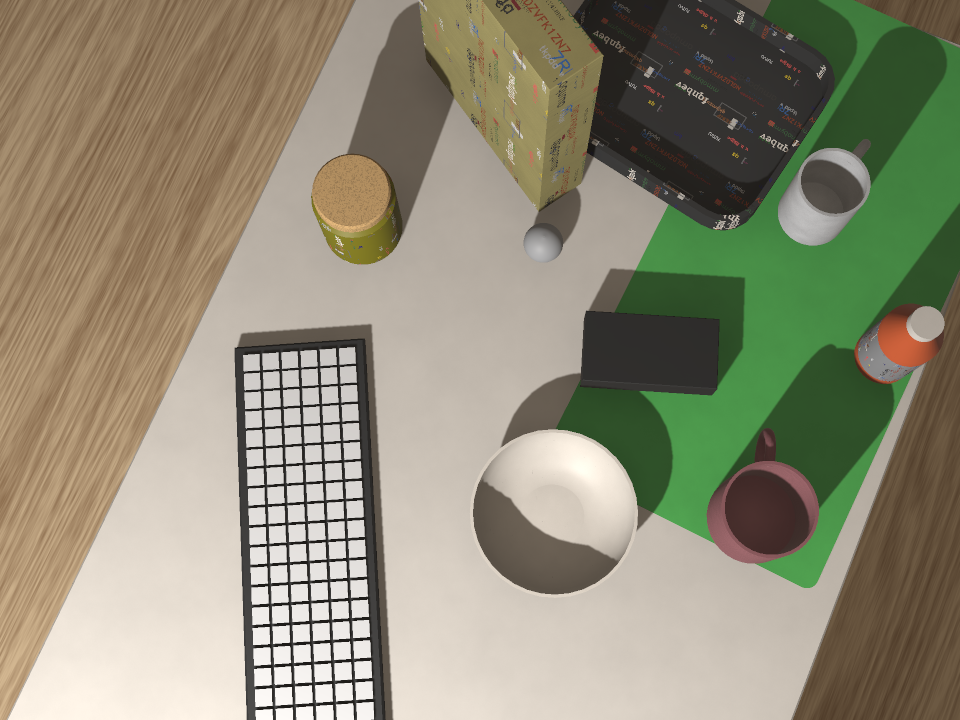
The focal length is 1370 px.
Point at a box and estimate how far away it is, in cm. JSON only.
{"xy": [520, 84], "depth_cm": 115.8}
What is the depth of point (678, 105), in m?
1.418
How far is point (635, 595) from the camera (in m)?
1.322
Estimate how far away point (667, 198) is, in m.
1.387
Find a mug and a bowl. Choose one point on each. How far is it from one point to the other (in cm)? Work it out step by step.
Mug: pixel (763, 508), depth ≈ 133.2 cm
Bowl: pixel (553, 513), depth ≈ 133.4 cm
Gap in the image plane ≈ 20.4 cm
Depth gap = 133.4 - 133.2 = 0.2 cm
Total distance = sqrt(gap in the image plane^2 + depth gap^2) = sqrt(20.4^2 + 0.2^2) = 20.4 cm
